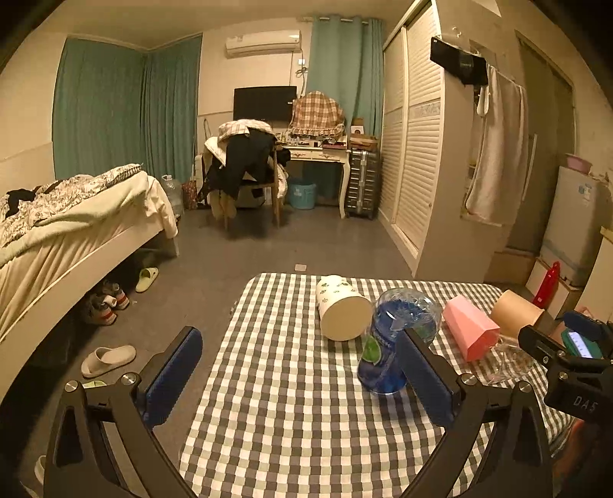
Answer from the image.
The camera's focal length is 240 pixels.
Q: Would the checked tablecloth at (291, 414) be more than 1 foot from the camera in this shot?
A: Nope
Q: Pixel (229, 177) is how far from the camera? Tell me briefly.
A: Roughly 5.1 feet.
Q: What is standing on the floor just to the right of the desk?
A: A dark suitcase
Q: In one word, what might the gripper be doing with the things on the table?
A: Tidying
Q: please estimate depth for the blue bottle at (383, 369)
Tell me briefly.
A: About 0.7 feet.
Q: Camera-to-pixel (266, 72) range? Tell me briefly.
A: Estimated at 6.9 feet.
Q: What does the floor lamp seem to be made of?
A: There's no floor lamp in view
